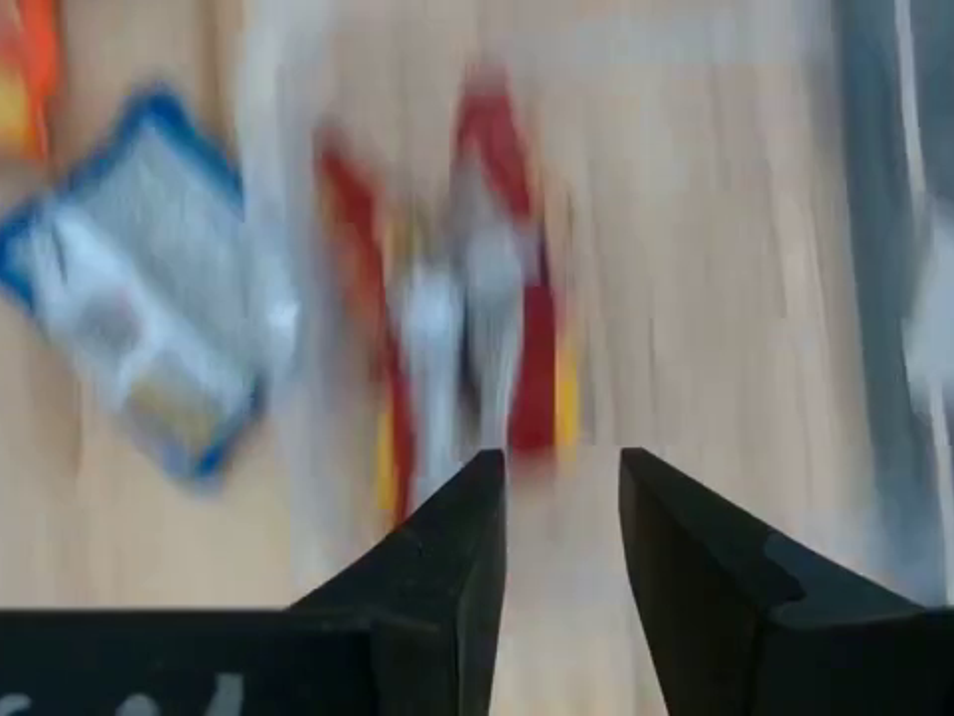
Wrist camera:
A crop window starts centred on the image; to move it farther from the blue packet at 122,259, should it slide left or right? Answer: Right.
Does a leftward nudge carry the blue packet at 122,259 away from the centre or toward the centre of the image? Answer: Away from the centre.
